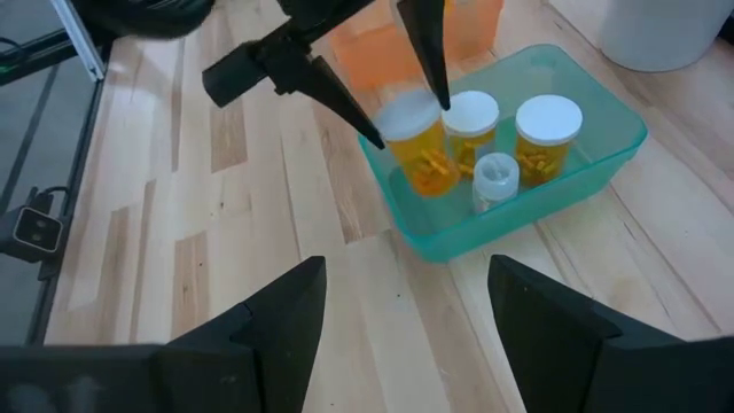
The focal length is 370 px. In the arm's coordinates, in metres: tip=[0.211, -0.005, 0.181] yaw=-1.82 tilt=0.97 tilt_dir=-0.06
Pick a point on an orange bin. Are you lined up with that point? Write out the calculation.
Orange bin: at (371, 40)
Spot straight below the gripper: (457, 381)
Gap right in the picture ≈ -0.043 m
Gap up in the picture ≈ 0.310 m
Picture right, in the arm's axes = (cos(yaw), sin(yaw)) = (cos(-1.82), sin(-1.82)) = (-0.247, -0.969)
Picture up, in the arm's axes = (-sin(yaw), cos(yaw)) = (0.969, -0.247)
Move = gap right × picture right + gap up × picture up = -0.043 × (-0.247, -0.969) + 0.310 × (0.969, -0.247) = (0.311, -0.035) m
New position = tip + move = (0.211, -0.005) + (0.311, -0.035) = (0.522, -0.040) m
Distance to move = √(0.311² + (-0.035)²) = 0.313 m
Lined up (within 0.02 m)? 0.313 ≥ 0.02, so no
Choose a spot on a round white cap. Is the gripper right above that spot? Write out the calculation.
Round white cap: at (408, 115)
Spot straight below the gripper: (457, 381)
Gap right in the picture ≈ -0.004 m
Gap up in the picture ≈ 0.138 m
Picture right, in the arm's axes = (cos(yaw), sin(yaw)) = (cos(-1.82), sin(-1.82)) = (-0.247, -0.969)
Picture up, in the arm's axes = (-sin(yaw), cos(yaw)) = (0.969, -0.247)
Move = gap right × picture right + gap up × picture up = -0.004 × (-0.247, -0.969) + 0.138 × (0.969, -0.247) = (0.135, -0.030) m
New position = tip + move = (0.211, -0.005) + (0.135, -0.030) = (0.346, -0.035) m
Distance to move = √(0.135² + (-0.030)²) = 0.138 m
Lined up (within 0.02 m)? 0.138 ≥ 0.02, so no
